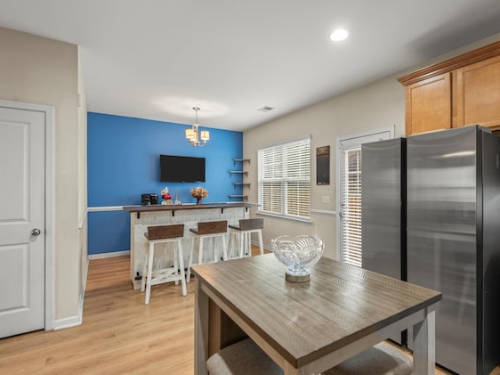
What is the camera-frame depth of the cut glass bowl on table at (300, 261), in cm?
140.0
